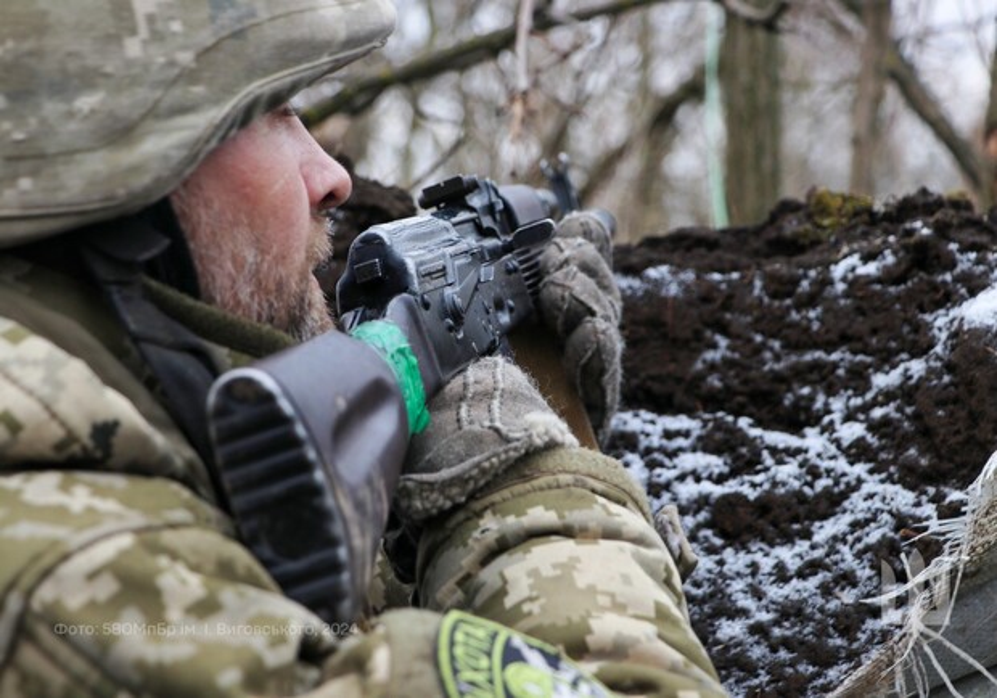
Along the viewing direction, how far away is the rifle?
1.66m
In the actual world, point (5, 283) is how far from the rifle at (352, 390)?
0.31m
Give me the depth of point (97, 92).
1.68m
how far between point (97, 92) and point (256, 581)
0.45m
